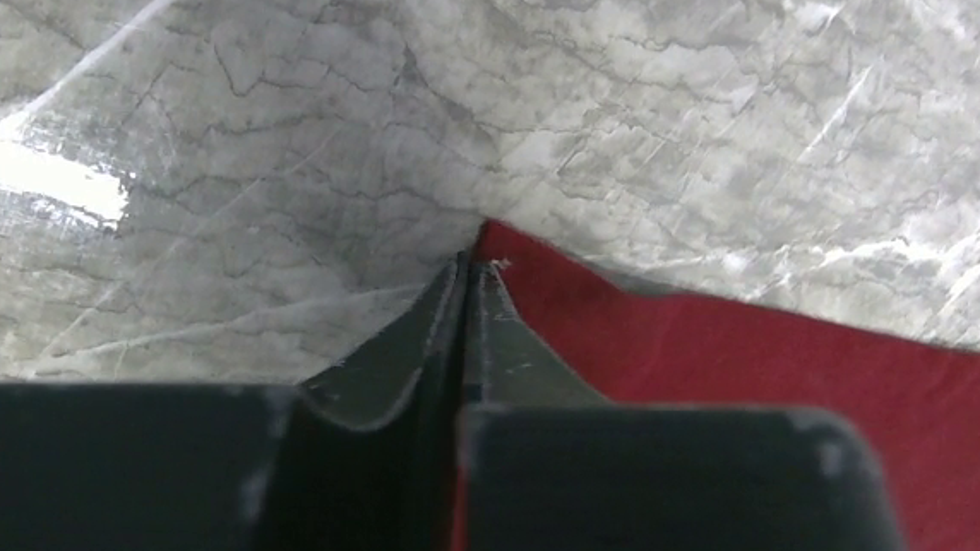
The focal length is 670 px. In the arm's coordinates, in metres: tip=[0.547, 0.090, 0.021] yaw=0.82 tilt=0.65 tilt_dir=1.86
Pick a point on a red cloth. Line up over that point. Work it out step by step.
Red cloth: at (953, 421)
Where the gripper would land: (463, 267)
Error right in the image ≈ 0.191 m
Error up in the image ≈ -0.093 m
Image right, in the arm's axes = (cos(yaw), sin(yaw)) = (cos(0.82), sin(0.82)) = (0.682, 0.731)
Image up, in the arm's axes = (-sin(yaw), cos(yaw)) = (-0.731, 0.682)
Move = error right × image right + error up × image up = 0.191 × (0.682, 0.731) + (-0.093) × (-0.731, 0.682) = (0.198, 0.076) m
New position = tip + move = (0.547, 0.090) + (0.198, 0.076) = (0.745, 0.166) m
Distance to move = √(0.198² + 0.076²) = 0.212 m
Lined up already (within 0.02 m)? 0.212 ≥ 0.02, so no
